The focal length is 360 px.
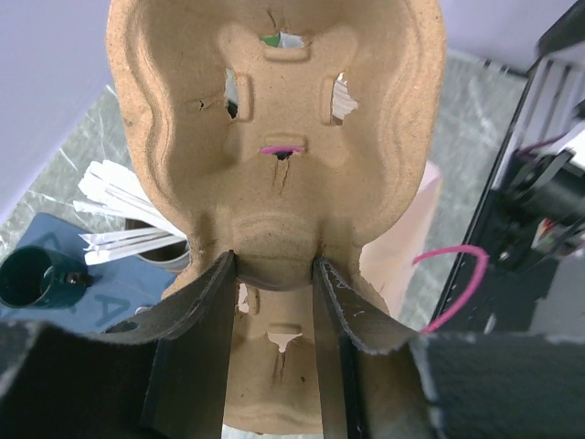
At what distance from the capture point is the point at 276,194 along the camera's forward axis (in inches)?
5.77

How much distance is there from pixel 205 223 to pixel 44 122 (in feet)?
2.092

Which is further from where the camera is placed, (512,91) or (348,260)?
(512,91)

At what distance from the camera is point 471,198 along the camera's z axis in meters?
0.565

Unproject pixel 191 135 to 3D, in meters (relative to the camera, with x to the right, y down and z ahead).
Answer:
(-0.039, -0.034, 0.141)

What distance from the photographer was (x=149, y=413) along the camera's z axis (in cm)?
6.1

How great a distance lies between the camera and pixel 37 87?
1.903 ft

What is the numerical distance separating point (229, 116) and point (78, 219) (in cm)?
56.3

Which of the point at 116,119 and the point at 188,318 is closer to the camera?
the point at 188,318

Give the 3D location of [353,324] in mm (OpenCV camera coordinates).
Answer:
(14, 23, 80)

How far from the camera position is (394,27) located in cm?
11.1

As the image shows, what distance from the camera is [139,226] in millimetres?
448

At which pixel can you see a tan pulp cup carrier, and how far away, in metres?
(274,138), 0.164 metres

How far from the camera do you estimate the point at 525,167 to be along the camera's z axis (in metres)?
0.477

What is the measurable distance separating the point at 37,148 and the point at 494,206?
775 millimetres

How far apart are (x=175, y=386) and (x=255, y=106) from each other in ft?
0.407

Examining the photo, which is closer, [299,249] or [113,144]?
[299,249]

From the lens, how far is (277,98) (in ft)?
0.513
